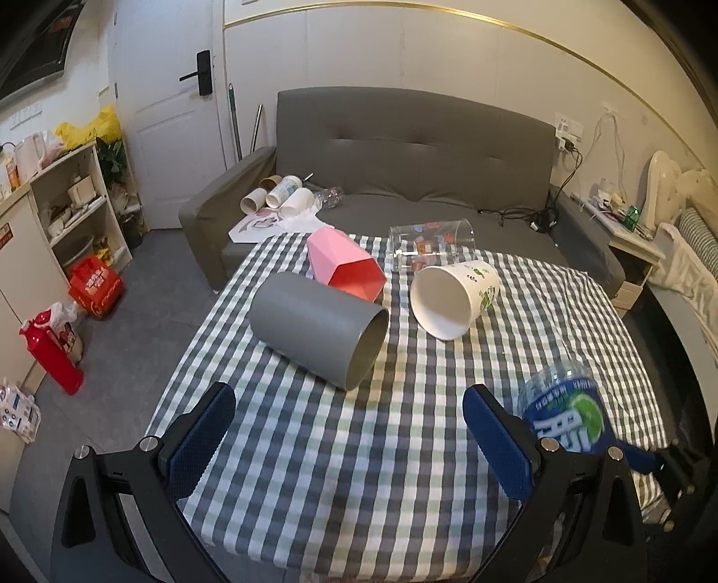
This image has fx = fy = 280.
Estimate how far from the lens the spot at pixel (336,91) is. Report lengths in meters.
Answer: 0.837 meters
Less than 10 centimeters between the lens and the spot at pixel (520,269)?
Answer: no
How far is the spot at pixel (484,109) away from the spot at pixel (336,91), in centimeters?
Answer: 58.3 centimeters
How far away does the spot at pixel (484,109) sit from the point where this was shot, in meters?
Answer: 0.766 meters
